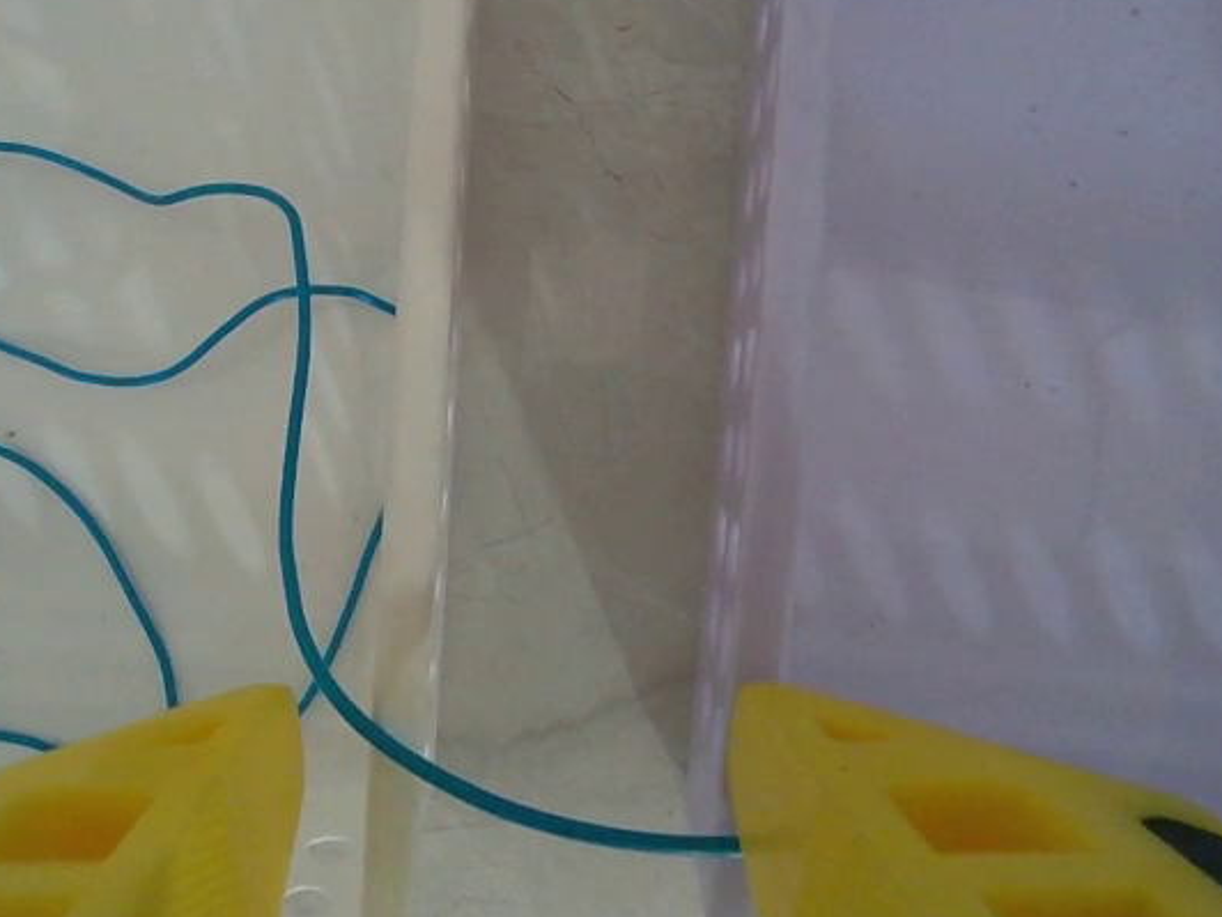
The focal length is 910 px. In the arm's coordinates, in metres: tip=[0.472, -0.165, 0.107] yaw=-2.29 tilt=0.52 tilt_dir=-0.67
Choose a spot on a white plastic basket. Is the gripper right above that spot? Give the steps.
White plastic basket: pixel (166, 10)
Spot straight below the gripper: (526, 602)
Error right in the image ≈ -0.070 m
Error up in the image ≈ 0.118 m
Image right, in the arm's axes = (cos(yaw), sin(yaw)) = (cos(-2.29), sin(-2.29)) = (-0.659, -0.752)
Image up, in the arm's axes = (-sin(yaw), cos(yaw)) = (0.752, -0.659)
Move = error right × image right + error up × image up = -0.070 × (-0.659, -0.752) + 0.118 × (0.752, -0.659) = (0.135, -0.025) m
Goal = tip + move = (0.472, -0.165) + (0.135, -0.025) = (0.607, -0.190) m
Length of the move = √(0.135² + (-0.025)²) = 0.137 m
Lined up (within 0.02 m)? 0.137 ≥ 0.02, so no
